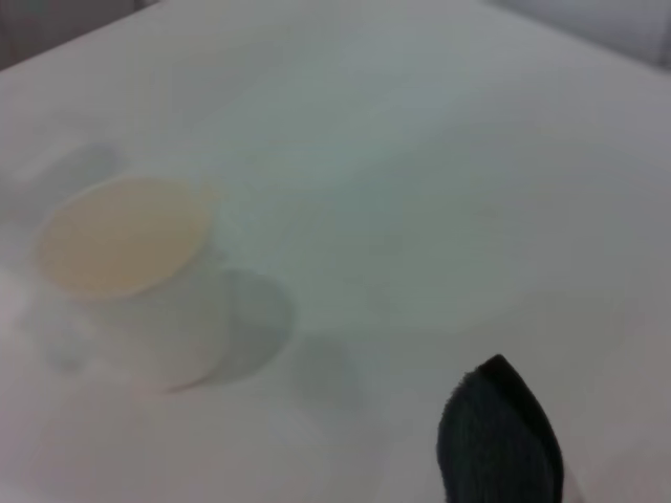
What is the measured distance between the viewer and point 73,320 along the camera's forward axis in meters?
0.343

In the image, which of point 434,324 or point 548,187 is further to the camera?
point 548,187

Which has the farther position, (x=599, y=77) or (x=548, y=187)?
(x=599, y=77)

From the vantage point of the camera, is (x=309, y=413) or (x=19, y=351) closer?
(x=309, y=413)

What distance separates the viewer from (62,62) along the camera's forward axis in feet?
1.802

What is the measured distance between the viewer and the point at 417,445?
0.269 metres

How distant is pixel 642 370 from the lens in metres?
0.280

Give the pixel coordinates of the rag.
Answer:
(501, 440)

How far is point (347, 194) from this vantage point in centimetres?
38.4

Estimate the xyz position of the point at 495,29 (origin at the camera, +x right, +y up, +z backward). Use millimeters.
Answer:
(117, 171, -489)

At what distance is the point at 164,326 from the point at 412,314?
11.9 centimetres

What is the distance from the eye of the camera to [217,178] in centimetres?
41.1

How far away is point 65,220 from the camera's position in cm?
26.8

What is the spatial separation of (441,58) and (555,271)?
0.217 meters

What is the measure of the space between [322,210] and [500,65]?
183 mm

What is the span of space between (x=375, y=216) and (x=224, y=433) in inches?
5.89

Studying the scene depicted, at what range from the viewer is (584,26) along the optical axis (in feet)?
1.490

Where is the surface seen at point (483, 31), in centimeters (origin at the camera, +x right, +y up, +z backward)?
(10.8, 16.9, -48.9)
